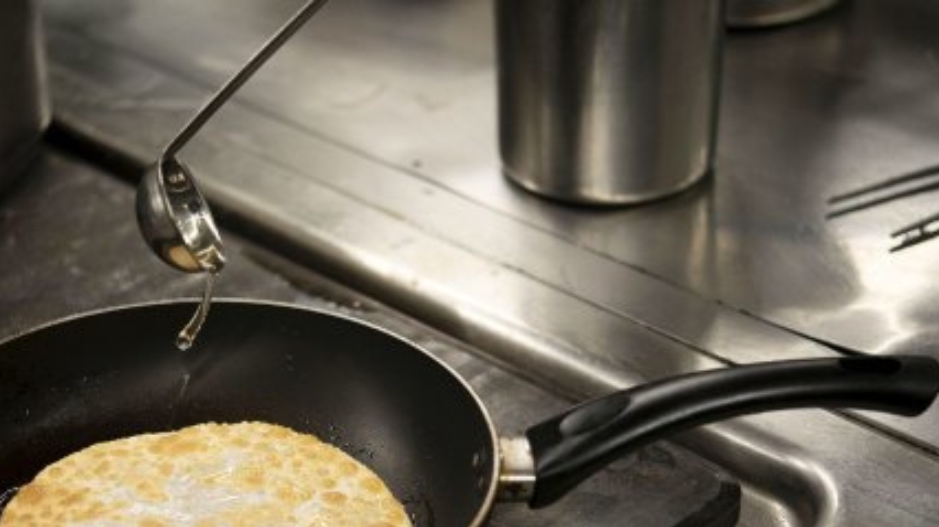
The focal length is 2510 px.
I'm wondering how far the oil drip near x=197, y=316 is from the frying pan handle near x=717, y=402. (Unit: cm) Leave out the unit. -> 24.9
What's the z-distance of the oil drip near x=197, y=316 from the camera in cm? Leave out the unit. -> 107.0
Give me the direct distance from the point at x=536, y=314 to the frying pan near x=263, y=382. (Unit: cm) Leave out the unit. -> 13.3
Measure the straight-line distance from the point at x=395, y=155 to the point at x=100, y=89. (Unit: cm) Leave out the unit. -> 18.7
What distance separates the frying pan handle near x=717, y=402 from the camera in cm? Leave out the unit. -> 92.7
